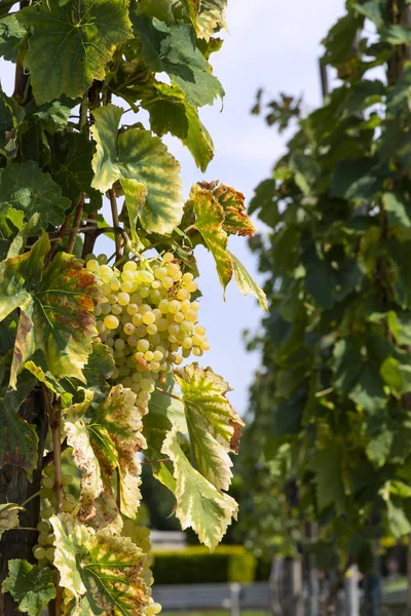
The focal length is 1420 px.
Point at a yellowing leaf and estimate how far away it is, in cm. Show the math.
Pixel: (60, 318)
Edges: (49, 370), (72, 257)
Span in pixels = √((72 - 49)² + (370 - 257)²) = 115 px
Physical span ≈ 12.6 cm
Depth = focal length × physical span / span in pixels = 1420 × 12.6 / 115 = 155.6 cm
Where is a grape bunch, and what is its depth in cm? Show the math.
Pixel: (148, 320)
Edges: (140, 261), (146, 405)
Span in pixels = √((146 - 140)² + (405 - 261)²) = 144 px
Physical span ≈ 16.7 cm
Depth = focal length × physical span / span in pixels = 1420 × 16.7 / 144 = 164.7 cm
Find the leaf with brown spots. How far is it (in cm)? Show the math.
Pixel: (107, 453)
Edges: (109, 525), (111, 389)
Span in pixels = √((111 - 109)² + (525 - 389)²) = 136 px
Physical span ≈ 15.3 cm
Depth = focal length × physical span / span in pixels = 1420 × 15.3 / 136 = 159.8 cm
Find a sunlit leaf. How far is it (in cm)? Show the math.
Pixel: (198, 498)
Edges: (166, 437), (220, 540)
Span in pixels = √((220 - 166)² + (540 - 437)²) = 116 px
Physical span ≈ 13.5 cm
Depth = focal length × physical span / span in pixels = 1420 × 13.5 / 116 = 165.3 cm
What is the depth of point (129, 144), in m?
1.715
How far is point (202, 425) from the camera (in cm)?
174.8
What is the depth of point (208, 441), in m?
1.734
